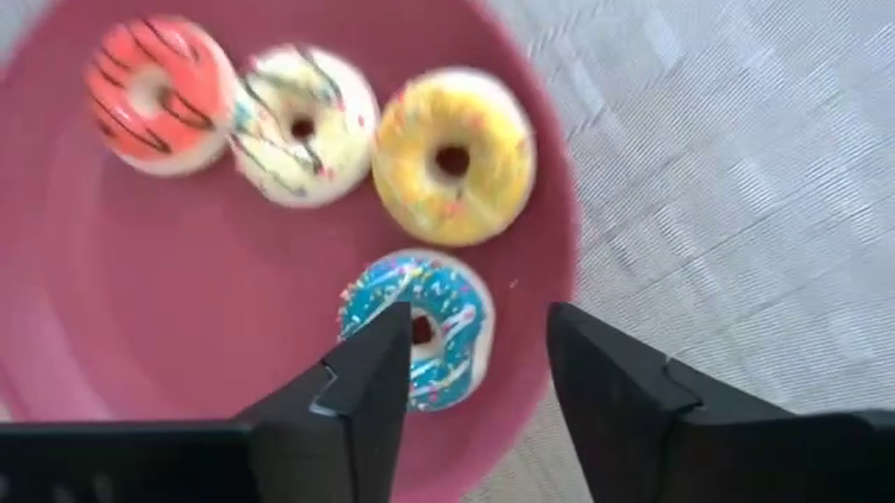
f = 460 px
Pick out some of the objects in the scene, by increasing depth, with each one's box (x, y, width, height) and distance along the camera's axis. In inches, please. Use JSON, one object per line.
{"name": "yellow donut", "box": [372, 68, 164, 178], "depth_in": 4.8}
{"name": "blue donut", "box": [338, 250, 157, 162], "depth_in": 5.2}
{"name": "white donut", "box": [231, 46, 148, 162], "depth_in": 5.5}
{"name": "red donut", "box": [85, 17, 150, 159], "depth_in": 5.7}
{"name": "pink plate", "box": [0, 0, 576, 502], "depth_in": 6.5}

